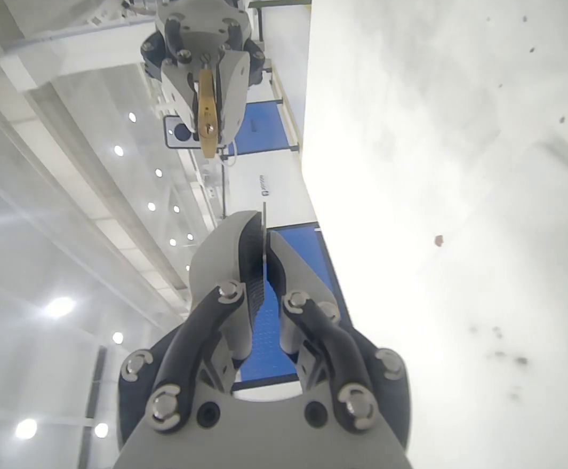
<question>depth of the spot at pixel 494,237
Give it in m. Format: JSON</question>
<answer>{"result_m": 0.20}</answer>
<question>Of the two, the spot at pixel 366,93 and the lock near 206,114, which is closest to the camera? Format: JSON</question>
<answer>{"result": "lock near 206,114"}</answer>
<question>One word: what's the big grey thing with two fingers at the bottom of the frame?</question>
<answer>Gripper</answer>
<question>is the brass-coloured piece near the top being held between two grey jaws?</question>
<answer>Yes, it's held between the grey jaws at the top.</answer>
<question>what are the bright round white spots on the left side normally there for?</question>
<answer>They're lights, used to illuminate the room.</answer>
